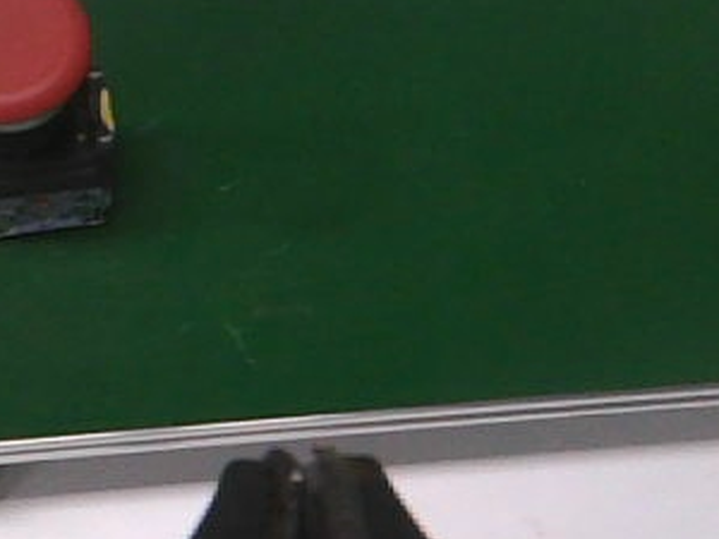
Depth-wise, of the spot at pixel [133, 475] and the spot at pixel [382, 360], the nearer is the spot at pixel [382, 360].
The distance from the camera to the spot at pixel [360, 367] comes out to 12.2 in.
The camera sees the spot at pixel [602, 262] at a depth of 13.0 in.
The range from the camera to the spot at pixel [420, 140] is 13.3 in.
